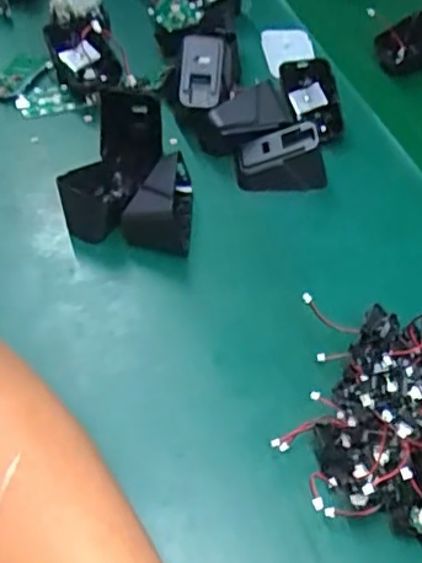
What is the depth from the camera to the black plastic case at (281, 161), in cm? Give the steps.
Edge pixels: (235, 157), (322, 156)
Actual size across the line of sight ~ 6.6 cm
Apparent size = sqrt((322 - 235)**2 + (157 - 156)**2) = 87 px
Focal length ~ 690 px
Depth = focal length * actual size / apparent size = 690 * 6.6 / 87 = 52.3 cm
